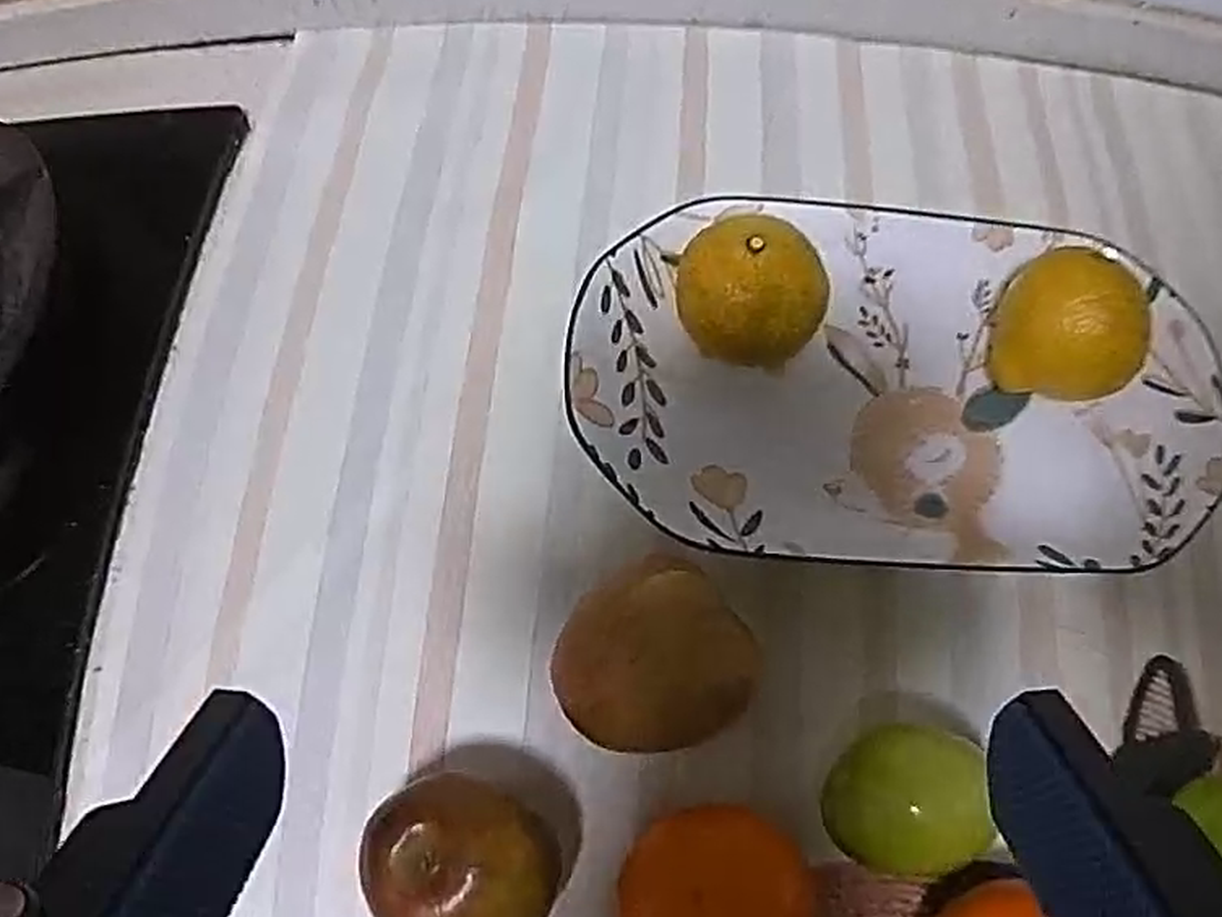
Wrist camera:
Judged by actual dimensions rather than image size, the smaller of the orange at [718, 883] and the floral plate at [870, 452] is the orange.
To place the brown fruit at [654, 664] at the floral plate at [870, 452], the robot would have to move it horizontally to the right in the image.
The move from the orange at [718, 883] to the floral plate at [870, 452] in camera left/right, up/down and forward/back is 7 cm right, 13 cm up and 10 cm forward.
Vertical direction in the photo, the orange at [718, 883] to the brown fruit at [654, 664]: up.
